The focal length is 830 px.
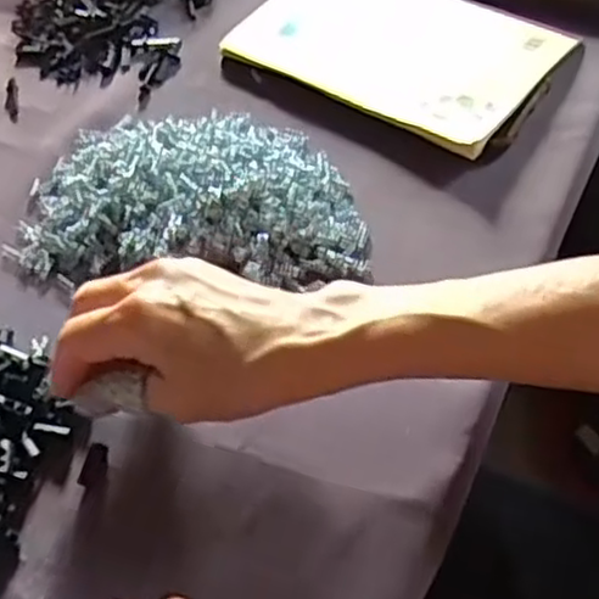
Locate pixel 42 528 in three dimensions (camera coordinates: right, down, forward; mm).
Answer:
(-112, 99, 395)

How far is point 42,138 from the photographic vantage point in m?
0.55

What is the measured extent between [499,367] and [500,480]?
124 mm

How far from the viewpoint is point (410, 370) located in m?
0.36

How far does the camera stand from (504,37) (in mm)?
545

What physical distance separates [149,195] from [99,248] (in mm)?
41

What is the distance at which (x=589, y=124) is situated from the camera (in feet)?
1.62

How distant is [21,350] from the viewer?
0.45m

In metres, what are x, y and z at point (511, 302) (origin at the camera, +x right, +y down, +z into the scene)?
(0.088, 0.001, 0.341)

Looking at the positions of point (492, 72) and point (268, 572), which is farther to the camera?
point (492, 72)

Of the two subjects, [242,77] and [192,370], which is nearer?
[192,370]

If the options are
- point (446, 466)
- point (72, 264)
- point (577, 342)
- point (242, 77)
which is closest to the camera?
point (577, 342)

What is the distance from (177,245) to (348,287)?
0.13 metres

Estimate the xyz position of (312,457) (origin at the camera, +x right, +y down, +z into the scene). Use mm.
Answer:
(7, 71, 390)

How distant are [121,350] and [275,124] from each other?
230 mm

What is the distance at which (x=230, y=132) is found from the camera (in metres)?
0.51

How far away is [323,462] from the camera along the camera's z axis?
38.8 cm

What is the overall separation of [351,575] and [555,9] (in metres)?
0.41

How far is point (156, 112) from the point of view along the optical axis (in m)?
0.56

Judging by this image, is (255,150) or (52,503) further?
(255,150)

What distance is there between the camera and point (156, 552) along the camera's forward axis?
382 millimetres

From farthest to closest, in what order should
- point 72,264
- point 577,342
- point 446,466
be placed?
point 72,264 → point 446,466 → point 577,342

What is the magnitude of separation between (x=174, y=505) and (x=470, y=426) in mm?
138
